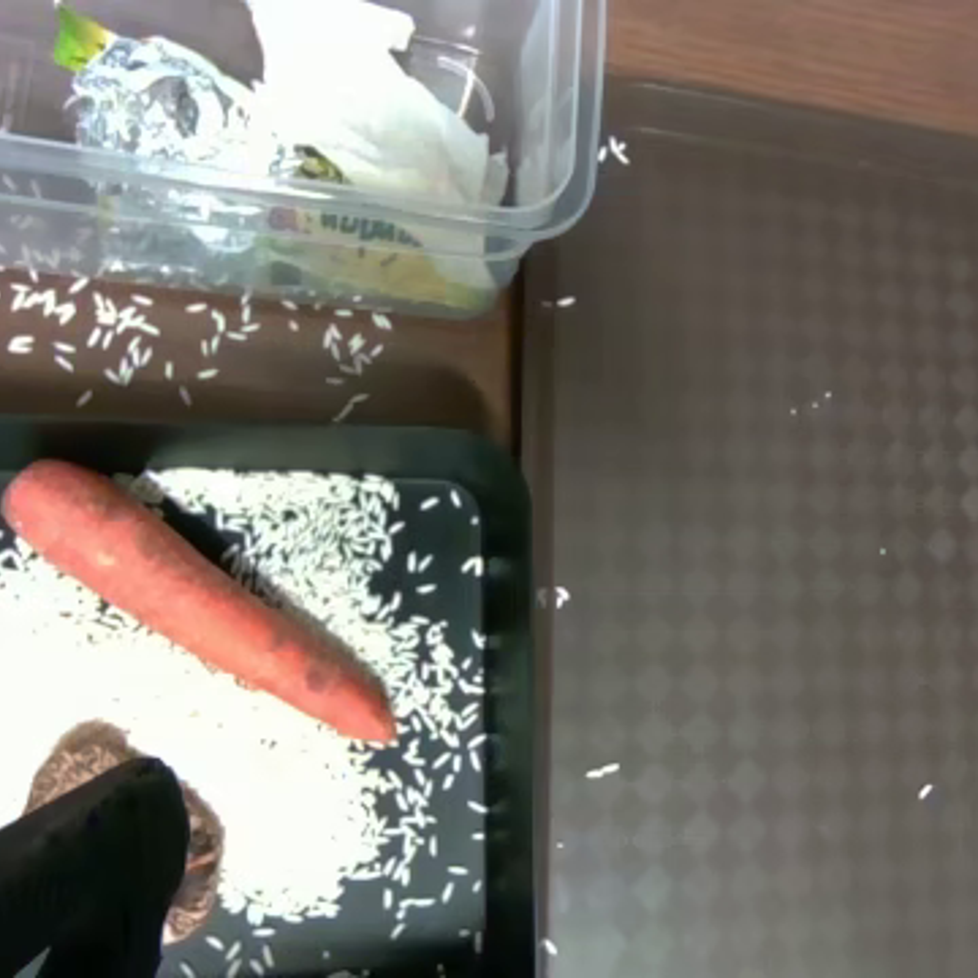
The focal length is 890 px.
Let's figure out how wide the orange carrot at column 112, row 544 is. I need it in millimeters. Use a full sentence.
The real width of the orange carrot at column 112, row 544 is roughly 23 millimeters.
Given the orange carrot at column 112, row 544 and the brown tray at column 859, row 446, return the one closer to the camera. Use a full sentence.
Depth-wise, of the orange carrot at column 112, row 544 and the brown tray at column 859, row 446, the nearer is the orange carrot.
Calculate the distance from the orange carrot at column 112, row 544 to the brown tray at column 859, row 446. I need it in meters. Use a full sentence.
The orange carrot at column 112, row 544 and the brown tray at column 859, row 446 are 0.268 meters apart.
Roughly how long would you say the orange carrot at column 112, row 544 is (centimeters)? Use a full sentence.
Along its longest axis, the orange carrot at column 112, row 544 measures 13.2 centimeters.
